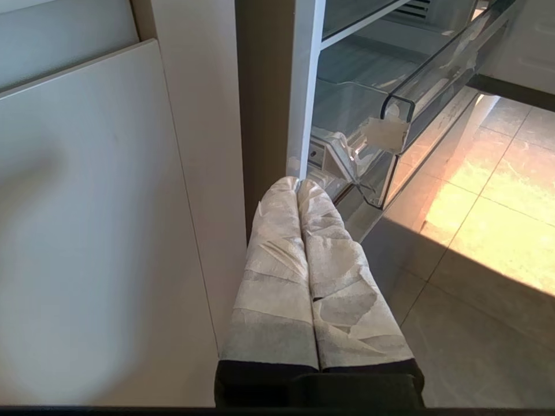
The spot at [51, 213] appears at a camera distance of 182 mm.
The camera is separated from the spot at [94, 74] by 170 mm.
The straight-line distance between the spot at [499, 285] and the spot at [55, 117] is 1380 mm.
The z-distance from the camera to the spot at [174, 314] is 320 mm.
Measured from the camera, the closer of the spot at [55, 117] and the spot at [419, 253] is the spot at [55, 117].
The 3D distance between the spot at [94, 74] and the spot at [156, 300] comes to 180 mm.
